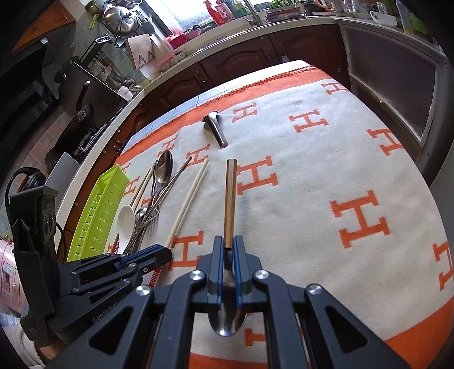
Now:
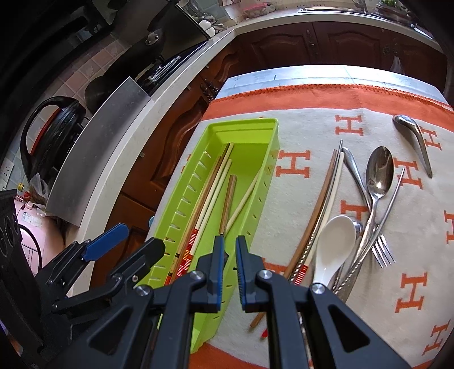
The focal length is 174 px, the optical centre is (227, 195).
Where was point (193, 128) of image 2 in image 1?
hidden
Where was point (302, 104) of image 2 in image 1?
[151, 144]
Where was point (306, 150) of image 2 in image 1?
[138, 176]
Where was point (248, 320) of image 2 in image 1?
hidden
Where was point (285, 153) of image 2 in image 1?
[130, 182]
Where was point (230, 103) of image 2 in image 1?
[122, 158]
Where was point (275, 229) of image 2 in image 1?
[115, 227]
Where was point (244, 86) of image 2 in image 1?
[134, 142]
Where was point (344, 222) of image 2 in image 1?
[127, 208]
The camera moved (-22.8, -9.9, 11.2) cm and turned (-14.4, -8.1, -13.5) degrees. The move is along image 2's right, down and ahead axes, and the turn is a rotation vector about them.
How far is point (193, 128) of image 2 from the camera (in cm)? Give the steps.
Match in image 1: hidden, so can't triangulate
Depth by eye: about 46.2 cm
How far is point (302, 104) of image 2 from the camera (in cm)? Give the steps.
Match in image 1: (151, 144)
Lens distortion: too large to triangulate
Depth by eye: about 25.8 cm
